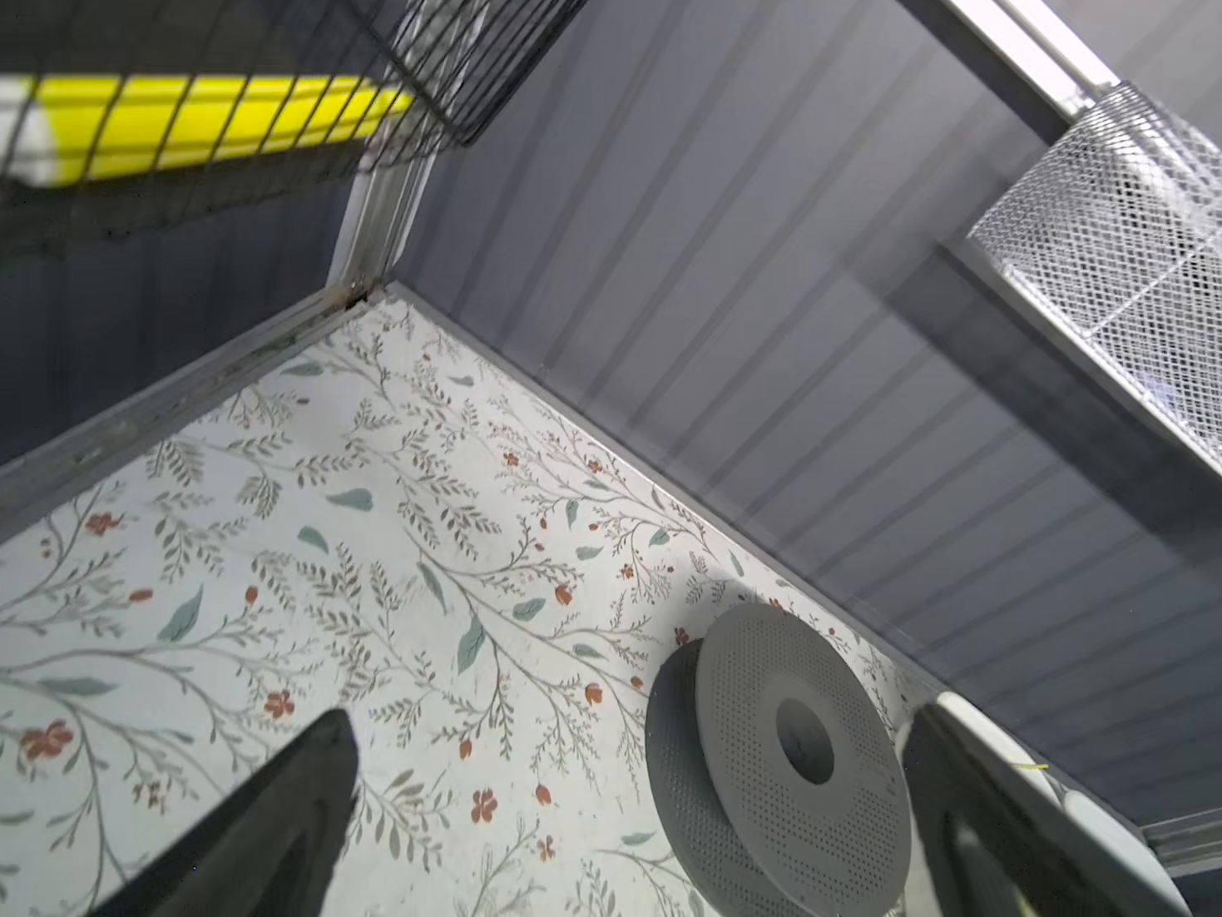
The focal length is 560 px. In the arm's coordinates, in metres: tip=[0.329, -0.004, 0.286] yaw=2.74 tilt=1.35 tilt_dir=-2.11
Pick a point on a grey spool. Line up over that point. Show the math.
Grey spool: at (783, 765)
Where the gripper would land: below the picture
Error right in the picture ≈ 0.266 m
Error up in the picture ≈ 0.104 m
Picture right, in the arm's axes = (cos(yaw), sin(yaw)) = (cos(2.74), sin(2.74)) = (-0.920, 0.391)
Picture up, in the arm's axes = (-sin(yaw), cos(yaw)) = (-0.391, -0.920)
Move = error right · picture right + error up · picture up = 0.266 · (-0.920, 0.391) + 0.104 · (-0.391, -0.920) = (-0.285, 0.008) m
Goal = tip + move = (0.329, -0.004) + (-0.285, 0.008) = (0.044, 0.004) m
Length of the move = √((-0.285)² + 0.008²) = 0.285 m
Already lined up (within 0.02 m)? 0.285 ≥ 0.02, so no
